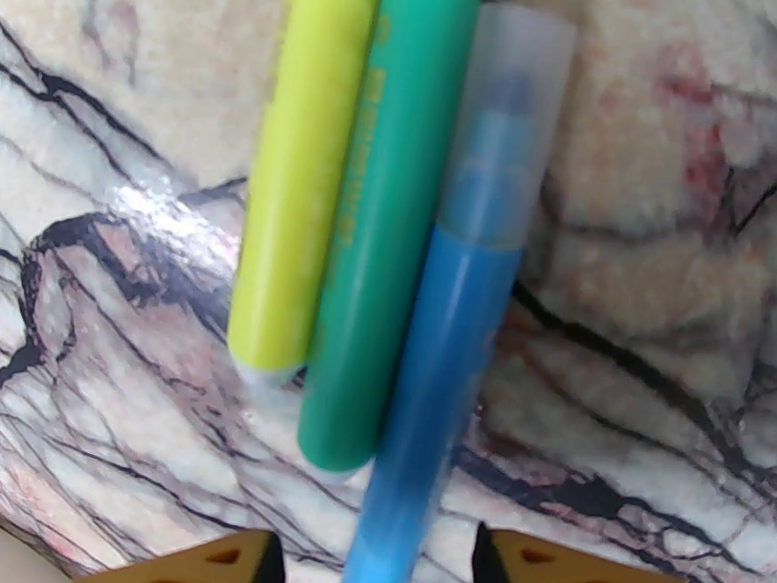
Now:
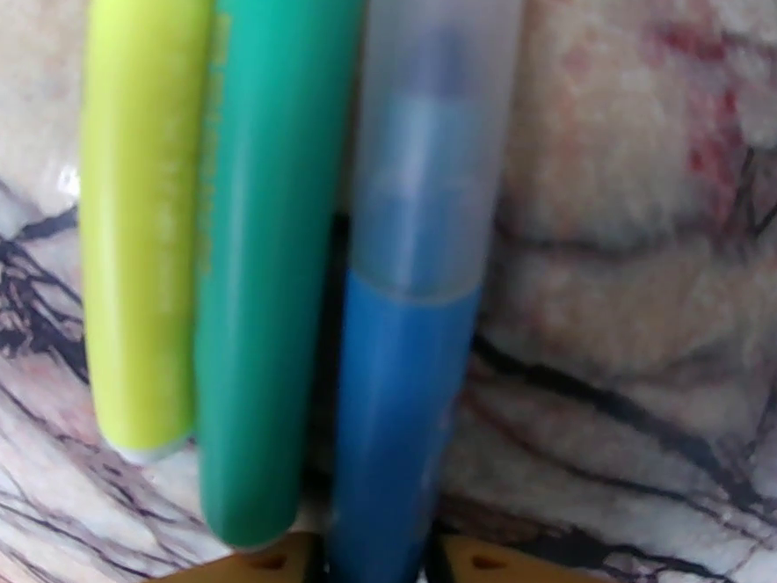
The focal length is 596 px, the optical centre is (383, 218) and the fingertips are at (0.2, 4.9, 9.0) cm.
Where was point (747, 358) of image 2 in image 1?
[733, 332]
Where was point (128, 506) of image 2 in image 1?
[220, 447]
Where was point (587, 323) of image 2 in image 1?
[610, 291]
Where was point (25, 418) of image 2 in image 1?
[138, 363]
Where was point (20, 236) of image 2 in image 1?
[173, 204]
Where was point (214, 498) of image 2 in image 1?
[315, 427]
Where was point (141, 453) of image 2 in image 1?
[265, 373]
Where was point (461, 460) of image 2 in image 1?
[510, 403]
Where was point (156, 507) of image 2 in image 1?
[247, 447]
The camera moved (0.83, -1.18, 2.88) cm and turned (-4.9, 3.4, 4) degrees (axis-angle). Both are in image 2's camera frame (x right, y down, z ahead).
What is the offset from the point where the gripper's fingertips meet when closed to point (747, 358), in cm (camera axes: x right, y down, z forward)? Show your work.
In image 1: (733, 332)
Lens distortion: small
With the camera's turn undone = (733, 332) rotated by (4.9, -3.4, -4) degrees = (689, 255)
Disparity in y = 255 - 358 = -103 px
Pixels from centre = 255 - 218 = 37 px
Depth = (focal length * move down - pixels from centre * move ahead) / disparity = (596 * (-1.18) - 37 * 2.88) / (-103) = (-703.28 - 106.56) / (-103) = -809.84 / (-103) = 7.9 cm
Right of the camera: about 5.8 cm
Down from the camera: about 2.2 cm
Offset = (right, down, depth) - fingertips = (5.8, 2.2, 7.9) - (0.2, 4.9, 9.0) = (5.6, -2.7, -1.1) cm
If I closed now, would that point be between the fingertips? no
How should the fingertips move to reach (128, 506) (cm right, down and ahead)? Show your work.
In image 1: (220, 447)
Lens distortion: too large to triangulate
Depth by eye: about 9.6 cm
Right of the camera: about -4.9 cm
Down from the camera: about 5.6 cm
Offset = (right, down, depth) - fingertips = (-4.9, 5.6, 9.6) - (0.2, 4.9, 9.0) = (-5.1, 0.7, 0.6) cm
If I closed now, would that point be between the fingertips? no
